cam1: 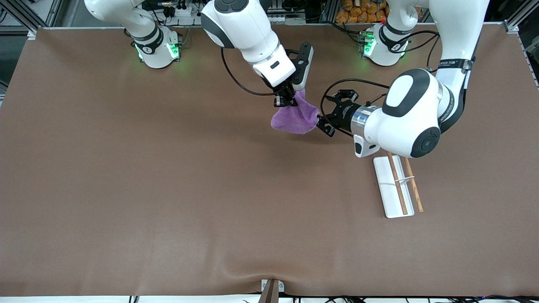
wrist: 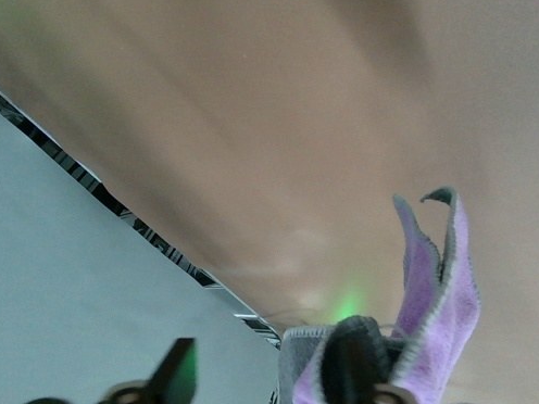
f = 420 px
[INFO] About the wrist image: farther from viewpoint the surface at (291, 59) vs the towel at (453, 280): the surface at (291, 59)
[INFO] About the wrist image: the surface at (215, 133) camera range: 21 inches
